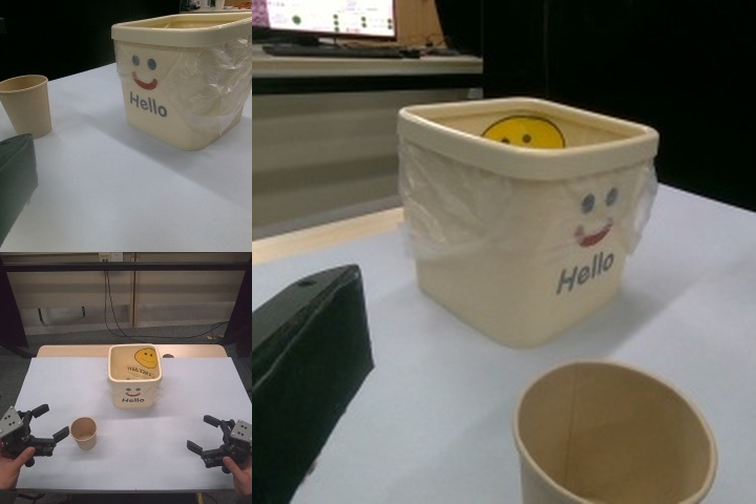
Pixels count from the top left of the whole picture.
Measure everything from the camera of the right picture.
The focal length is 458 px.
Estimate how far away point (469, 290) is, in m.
0.337
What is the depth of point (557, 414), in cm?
20.2
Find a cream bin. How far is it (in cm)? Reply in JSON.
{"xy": [528, 223], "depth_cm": 27.9}
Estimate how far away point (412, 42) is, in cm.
206.6
